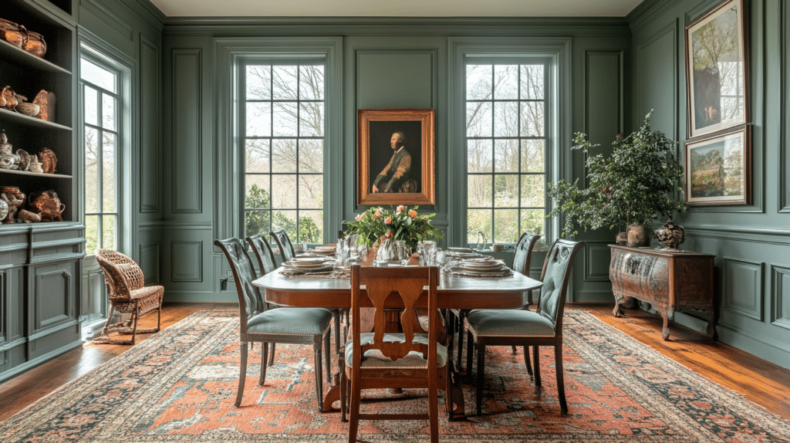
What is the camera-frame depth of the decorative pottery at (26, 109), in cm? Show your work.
Edges: (16, 106), (39, 111)
Actual span across the line of sight ≈ 18.0 cm
Span in pixels = √((39 − 16)² + (111 − 106)²) = 24 px
Focal length ≈ 430 px
Distance from the camera = focal length × actual span ÷ span in pixels = 430 × 18.0 ÷ 24 = 322.5 cm
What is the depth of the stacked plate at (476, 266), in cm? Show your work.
Edges: (450, 268), (509, 269)
Actual span across the line of sight ≈ 35.9 cm
Span in pixels = √((509 − 450)² + (269 − 268)²) = 59 px
Distance from the camera = focal length × actual span ÷ span in pixels = 430 × 35.9 ÷ 59 = 261.6 cm
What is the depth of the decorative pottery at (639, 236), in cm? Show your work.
Edges: (637, 223), (637, 247)
Actual span across the line of sight ≈ 24.1 cm
Span in pixels = 247 − 223 = 24 px
Distance from the camera = focal length × actual span ÷ span in pixels = 430 × 24.1 ÷ 24 = 431.8 cm
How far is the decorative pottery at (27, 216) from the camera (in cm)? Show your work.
Edges: (17, 214), (41, 220)
Actual span across the line of sight ≈ 18.2 cm
Span in pixels = √((41 − 17)² + (220 − 214)²) = 25 px
Distance from the camera = focal length × actual span ÷ span in pixels = 430 × 18.2 ÷ 25 = 313.0 cm
